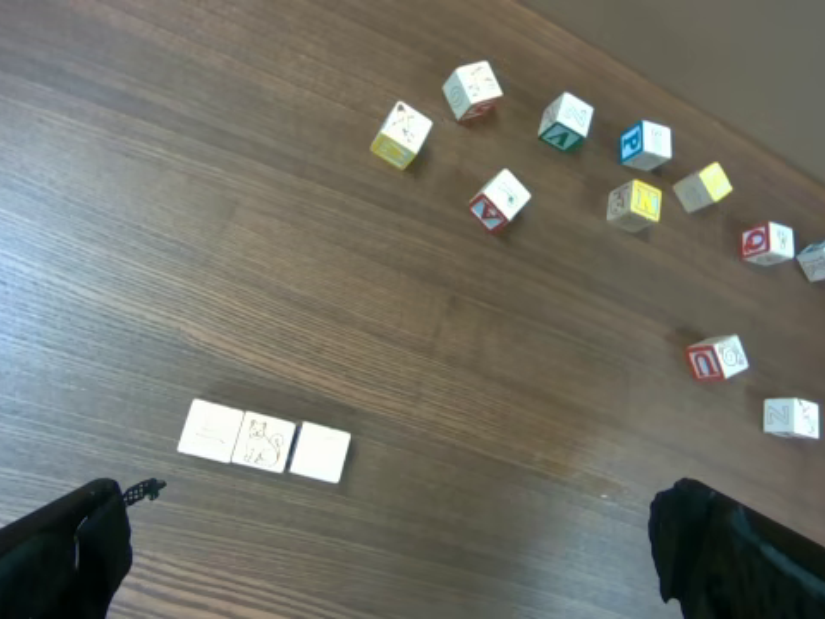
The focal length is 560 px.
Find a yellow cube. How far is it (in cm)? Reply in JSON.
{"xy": [635, 198], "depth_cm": 45.3}
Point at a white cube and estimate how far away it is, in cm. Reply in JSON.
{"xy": [791, 415], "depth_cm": 47.2}
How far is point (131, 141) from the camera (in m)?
0.357
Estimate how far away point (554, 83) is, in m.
0.486
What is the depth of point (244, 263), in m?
0.366
